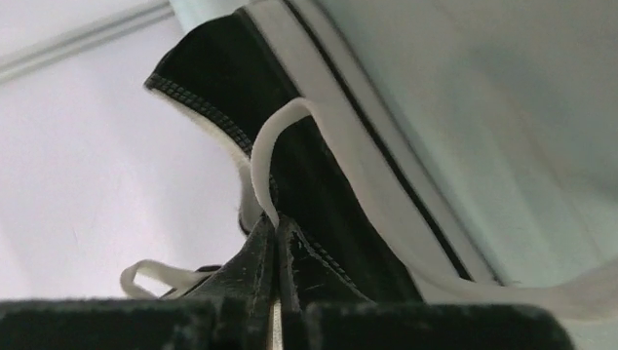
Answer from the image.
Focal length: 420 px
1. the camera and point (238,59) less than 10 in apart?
Yes
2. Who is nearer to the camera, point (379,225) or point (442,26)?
Point (442,26)
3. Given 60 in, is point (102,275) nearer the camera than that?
Yes
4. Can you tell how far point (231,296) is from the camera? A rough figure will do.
3 in
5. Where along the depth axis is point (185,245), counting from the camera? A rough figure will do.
30 in
